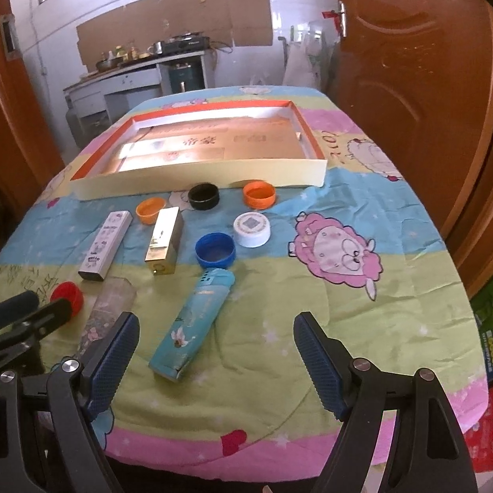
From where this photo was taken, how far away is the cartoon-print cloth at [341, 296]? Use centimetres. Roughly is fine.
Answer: 16 cm
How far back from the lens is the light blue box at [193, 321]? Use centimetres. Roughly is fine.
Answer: 15 cm
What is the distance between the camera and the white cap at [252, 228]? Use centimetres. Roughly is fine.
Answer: 19 cm
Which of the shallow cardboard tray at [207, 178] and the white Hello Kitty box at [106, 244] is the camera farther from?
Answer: the shallow cardboard tray
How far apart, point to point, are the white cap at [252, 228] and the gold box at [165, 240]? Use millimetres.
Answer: 69 mm
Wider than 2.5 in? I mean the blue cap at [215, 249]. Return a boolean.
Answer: false
